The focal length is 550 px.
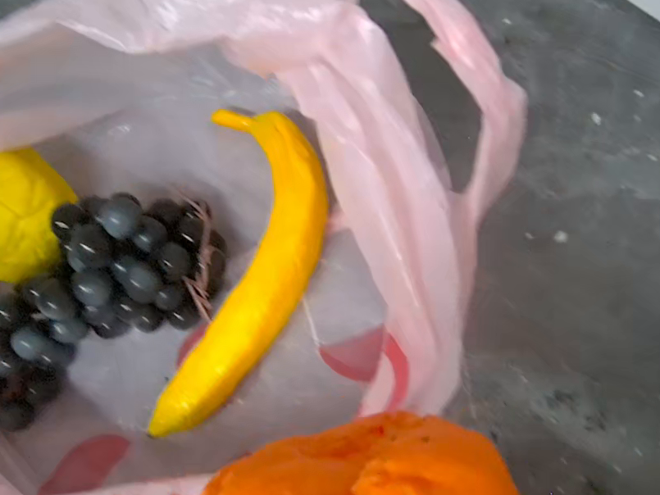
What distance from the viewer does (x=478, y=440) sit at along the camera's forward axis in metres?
0.091

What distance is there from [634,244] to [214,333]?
0.740 ft

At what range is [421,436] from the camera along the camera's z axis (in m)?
0.091

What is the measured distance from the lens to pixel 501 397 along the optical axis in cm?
27.2

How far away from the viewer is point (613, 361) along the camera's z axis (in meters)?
0.267

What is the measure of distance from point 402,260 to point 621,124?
0.179 m

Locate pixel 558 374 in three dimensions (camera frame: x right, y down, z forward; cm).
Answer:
(11.7, 6.2, 27.0)

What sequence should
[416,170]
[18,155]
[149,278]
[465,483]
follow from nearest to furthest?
[465,483], [416,170], [149,278], [18,155]

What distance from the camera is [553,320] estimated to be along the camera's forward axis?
28.1 centimetres

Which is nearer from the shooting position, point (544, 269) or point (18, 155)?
point (544, 269)

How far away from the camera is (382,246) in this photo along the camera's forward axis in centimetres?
22.7

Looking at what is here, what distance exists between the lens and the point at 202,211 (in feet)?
1.005

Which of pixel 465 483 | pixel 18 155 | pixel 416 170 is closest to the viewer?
pixel 465 483

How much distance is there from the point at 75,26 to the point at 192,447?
19.3 centimetres

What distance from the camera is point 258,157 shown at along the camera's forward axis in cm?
35.5

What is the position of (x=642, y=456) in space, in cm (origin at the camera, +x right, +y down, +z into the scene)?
(15.2, 9.5, 24.8)

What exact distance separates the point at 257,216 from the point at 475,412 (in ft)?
0.547

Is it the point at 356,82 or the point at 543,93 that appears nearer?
the point at 356,82

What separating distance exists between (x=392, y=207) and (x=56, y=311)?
0.609ft

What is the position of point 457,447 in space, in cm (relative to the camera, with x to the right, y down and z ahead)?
(2.1, 3.1, 8.7)

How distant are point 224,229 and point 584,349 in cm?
21.4

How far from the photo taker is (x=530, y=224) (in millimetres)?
302

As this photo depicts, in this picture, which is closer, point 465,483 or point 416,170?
point 465,483
